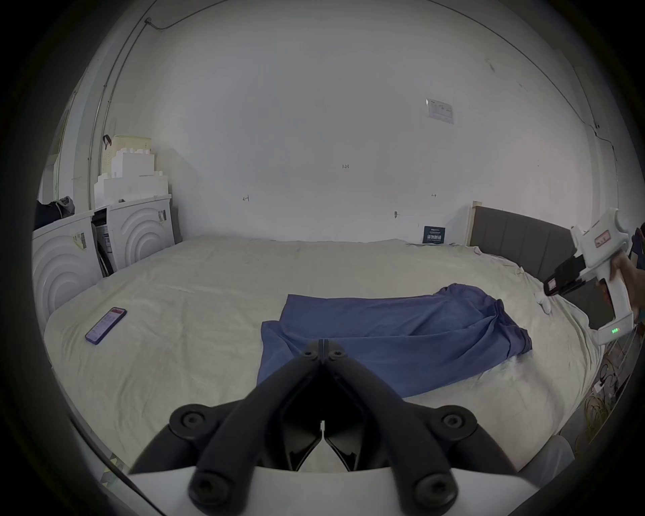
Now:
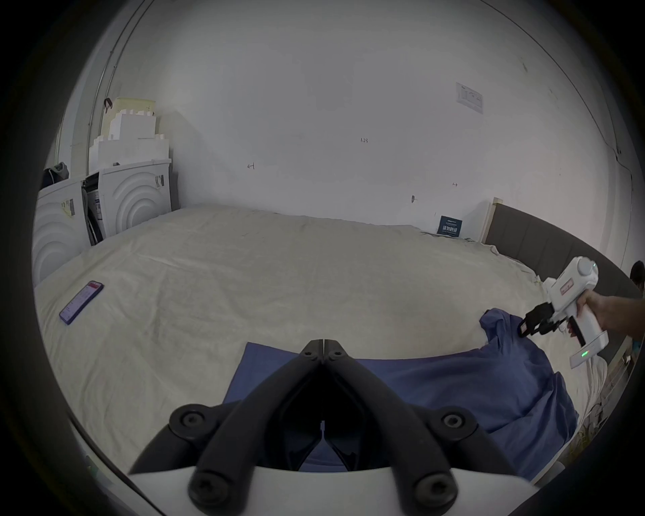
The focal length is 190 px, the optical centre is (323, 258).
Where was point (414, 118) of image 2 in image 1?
[389, 139]
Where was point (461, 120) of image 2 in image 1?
[434, 134]
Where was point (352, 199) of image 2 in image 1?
[340, 221]
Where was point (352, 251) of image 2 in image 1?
[341, 268]
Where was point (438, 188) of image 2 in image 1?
[418, 201]
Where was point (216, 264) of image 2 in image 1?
[227, 289]
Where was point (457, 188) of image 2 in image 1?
[436, 198]
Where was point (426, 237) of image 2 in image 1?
[410, 248]
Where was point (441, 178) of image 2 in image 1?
[420, 192]
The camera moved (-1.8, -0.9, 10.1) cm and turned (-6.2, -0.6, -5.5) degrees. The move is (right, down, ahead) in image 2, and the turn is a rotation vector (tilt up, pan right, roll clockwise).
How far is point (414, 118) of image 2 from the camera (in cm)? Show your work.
Match in image 1: (389, 139)
Lens distortion: too large to triangulate
Estimated depth ≈ 81.1 cm
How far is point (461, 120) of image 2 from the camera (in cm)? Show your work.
Match in image 1: (434, 134)
Lens distortion: too large to triangulate
Estimated depth ≈ 75.4 cm
